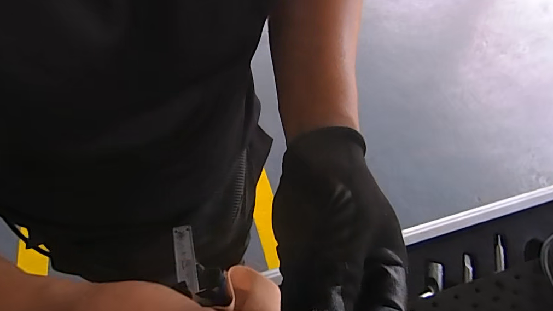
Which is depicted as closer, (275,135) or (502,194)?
(275,135)

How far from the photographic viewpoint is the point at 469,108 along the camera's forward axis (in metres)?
1.701

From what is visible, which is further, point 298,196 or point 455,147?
point 455,147

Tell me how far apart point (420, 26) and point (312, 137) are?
2112mm

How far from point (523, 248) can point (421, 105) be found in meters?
1.466

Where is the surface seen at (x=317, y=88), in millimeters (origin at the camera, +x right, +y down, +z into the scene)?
(34, -55, 290)

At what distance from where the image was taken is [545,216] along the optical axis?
47.7 cm

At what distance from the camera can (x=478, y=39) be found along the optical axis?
77.43 inches

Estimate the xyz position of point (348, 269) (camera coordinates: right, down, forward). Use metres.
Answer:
(0.040, 0.064, 0.198)

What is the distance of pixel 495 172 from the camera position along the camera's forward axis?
1.490 m

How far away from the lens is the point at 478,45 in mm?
1949

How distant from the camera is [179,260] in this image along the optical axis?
12.76 inches

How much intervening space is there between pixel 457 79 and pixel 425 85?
159mm

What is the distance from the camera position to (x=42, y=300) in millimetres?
150

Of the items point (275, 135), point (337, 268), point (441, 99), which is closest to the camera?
point (337, 268)

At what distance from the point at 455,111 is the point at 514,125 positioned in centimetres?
25.7

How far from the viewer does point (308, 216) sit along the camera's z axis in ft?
0.751

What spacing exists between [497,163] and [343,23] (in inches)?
59.04

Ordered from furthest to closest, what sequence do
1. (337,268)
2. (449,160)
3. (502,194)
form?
(449,160), (502,194), (337,268)

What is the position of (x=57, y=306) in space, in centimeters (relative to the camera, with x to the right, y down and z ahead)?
(-9.3, 6.4, 14.8)

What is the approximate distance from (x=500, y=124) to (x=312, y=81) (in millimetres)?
1714

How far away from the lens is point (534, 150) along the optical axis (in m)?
1.540
